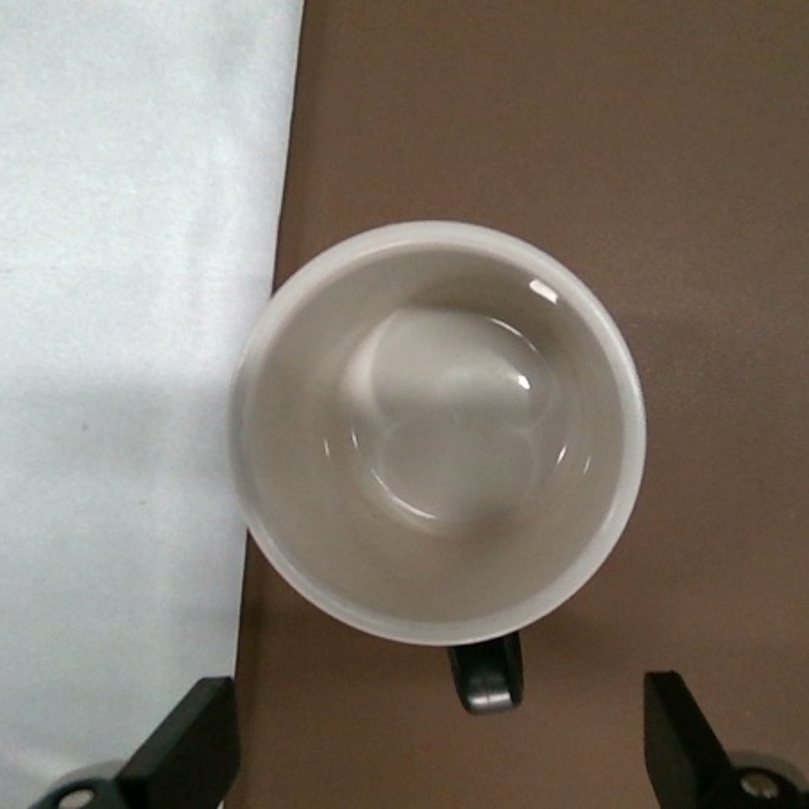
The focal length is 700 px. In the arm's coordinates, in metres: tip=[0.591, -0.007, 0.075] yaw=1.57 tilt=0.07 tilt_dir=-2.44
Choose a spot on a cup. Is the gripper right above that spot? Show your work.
Cup: pixel (437, 428)
Going straight down, the gripper lands at: (455, 631)
Offset right in the image ≈ -0.009 m
Offset up in the image ≈ 0.056 m
Image right, in the arm's axes = (cos(yaw), sin(yaw)) = (cos(1.57), sin(1.57)) = (0.001, 1.000)
Image up, in the arm's axes = (-sin(yaw), cos(yaw)) = (-1.000, 0.001)
Move = offset right · image right + offset up · image up = -0.009 · (0.001, 1.000) + 0.056 · (-1.000, 0.001) = (-0.056, -0.009) m
New position = tip + move = (0.591, -0.007) + (-0.056, -0.009) = (0.535, -0.016) m
Length of the move = √((-0.056)² + (-0.009)²) = 0.057 m
Lined up (within 0.02 m)? 0.057 ≥ 0.02, so no
